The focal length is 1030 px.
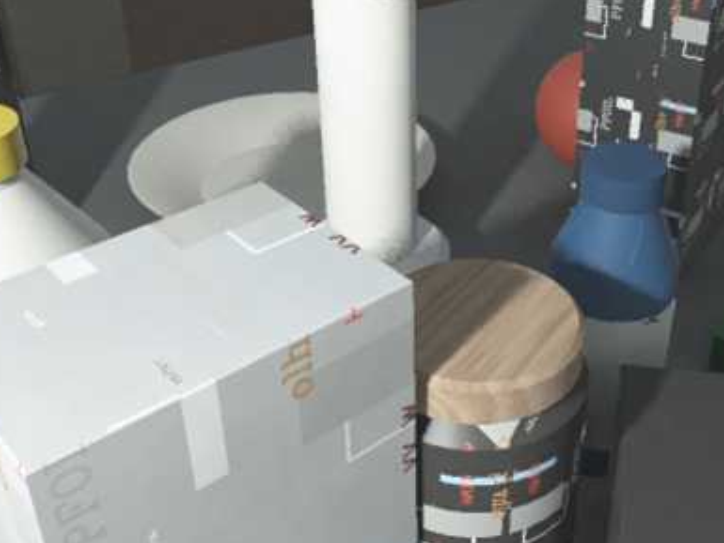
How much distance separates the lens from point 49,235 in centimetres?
32.4

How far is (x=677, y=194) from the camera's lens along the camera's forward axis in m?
0.464

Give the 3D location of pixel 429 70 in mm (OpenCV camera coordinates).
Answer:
(49, -145, 739)

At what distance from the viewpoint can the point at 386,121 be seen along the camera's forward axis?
0.432 metres

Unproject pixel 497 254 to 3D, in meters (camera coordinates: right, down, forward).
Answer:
(0.072, -0.009, 0.540)

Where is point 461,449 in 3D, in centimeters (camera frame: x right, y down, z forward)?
(2.7, 4.8, 28.1)

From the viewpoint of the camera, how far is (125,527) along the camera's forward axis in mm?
226

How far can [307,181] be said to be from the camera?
1.977 feet

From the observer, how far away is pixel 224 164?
2.043ft

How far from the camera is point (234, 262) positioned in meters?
0.259

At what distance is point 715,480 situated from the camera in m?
0.312

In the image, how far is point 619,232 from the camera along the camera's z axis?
0.351m
